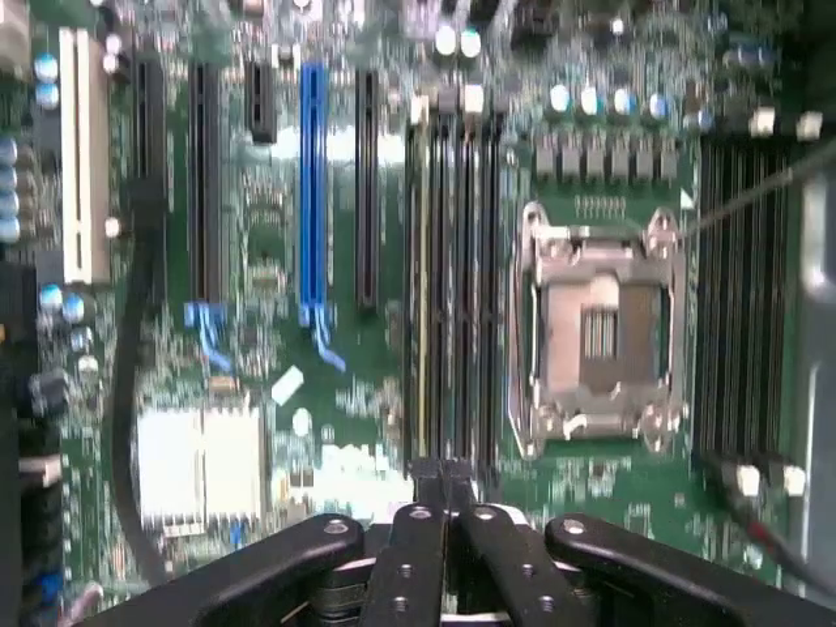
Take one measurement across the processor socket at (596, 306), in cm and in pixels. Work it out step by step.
Physical size ≈ 8.7 cm
Opposite edges: (593, 438), (599, 227)
Size in pixels = sqrt((599 - 593)^2 + (438 - 227)^2) = 211 px
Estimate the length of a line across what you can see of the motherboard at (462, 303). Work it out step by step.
Physical size ≈ 30.3 cm
Opposite edges: (39, 303), (793, 303)
Size in pixels = 793 - 39 = 754 px
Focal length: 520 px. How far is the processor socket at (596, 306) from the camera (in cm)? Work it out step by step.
Distance from the camera = focal length * physical size / size in pixels = 520 * 8.7 / 211 = 21.4 cm
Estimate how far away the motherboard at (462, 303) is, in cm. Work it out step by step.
Distance from the camera = focal length * physical size / size in pixels = 520 * 30.3 / 754 = 20.9 cm
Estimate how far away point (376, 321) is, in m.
0.20
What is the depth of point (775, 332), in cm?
21.8
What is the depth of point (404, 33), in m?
0.20
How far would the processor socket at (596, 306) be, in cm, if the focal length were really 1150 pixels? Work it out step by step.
Distance from the camera = focal length * physical size / size in pixels = 1150 * 8.7 / 211 = 47.4 cm
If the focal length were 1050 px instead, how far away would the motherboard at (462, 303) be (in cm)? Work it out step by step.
Distance from the camera = focal length * physical size / size in pixels = 1050 * 30.3 / 754 = 42.2 cm
